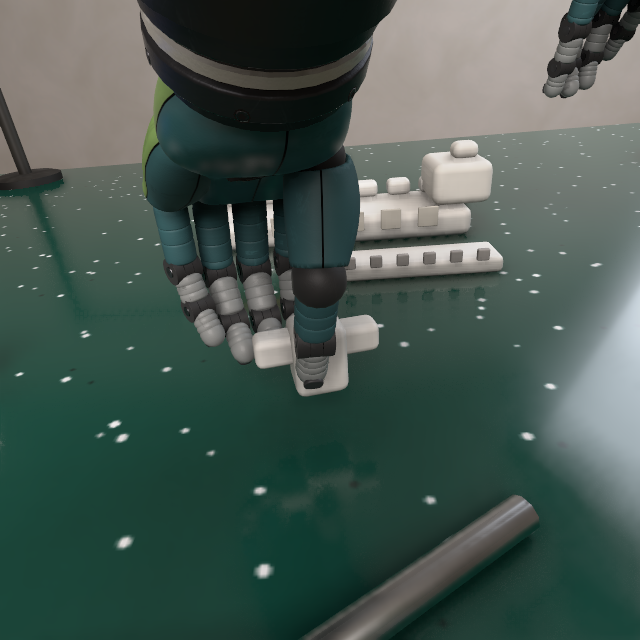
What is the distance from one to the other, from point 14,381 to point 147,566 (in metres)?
0.20

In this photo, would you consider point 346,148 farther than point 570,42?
Yes

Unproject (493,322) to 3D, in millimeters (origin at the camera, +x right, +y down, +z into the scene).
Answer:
(131, 2, 342)

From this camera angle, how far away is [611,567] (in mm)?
177

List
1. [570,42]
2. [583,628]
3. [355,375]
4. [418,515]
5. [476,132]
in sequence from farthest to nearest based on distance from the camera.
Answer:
[476,132], [570,42], [355,375], [418,515], [583,628]

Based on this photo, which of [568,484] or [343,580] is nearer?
[343,580]

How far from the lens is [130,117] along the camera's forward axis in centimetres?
247.5

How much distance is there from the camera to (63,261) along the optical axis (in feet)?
1.77

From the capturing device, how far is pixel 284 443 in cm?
24.9

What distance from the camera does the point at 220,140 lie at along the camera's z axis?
4.89 inches

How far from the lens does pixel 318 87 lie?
0.357 feet

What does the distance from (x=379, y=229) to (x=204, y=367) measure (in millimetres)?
270

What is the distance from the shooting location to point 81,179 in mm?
1004

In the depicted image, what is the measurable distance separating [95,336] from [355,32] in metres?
0.34

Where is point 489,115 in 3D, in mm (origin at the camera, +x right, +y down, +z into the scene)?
(914, -1103, 2455)

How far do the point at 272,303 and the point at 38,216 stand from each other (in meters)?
0.67

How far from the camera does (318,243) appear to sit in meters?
0.17

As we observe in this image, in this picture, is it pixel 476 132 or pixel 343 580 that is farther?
pixel 476 132

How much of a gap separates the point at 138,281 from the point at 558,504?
41.2 cm

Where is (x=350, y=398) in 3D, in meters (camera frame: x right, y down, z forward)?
(0.019, 0.048, 0.278)

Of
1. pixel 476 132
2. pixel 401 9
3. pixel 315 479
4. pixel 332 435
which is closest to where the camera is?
pixel 315 479

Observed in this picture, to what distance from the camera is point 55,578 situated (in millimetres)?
191

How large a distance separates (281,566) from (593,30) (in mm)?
433
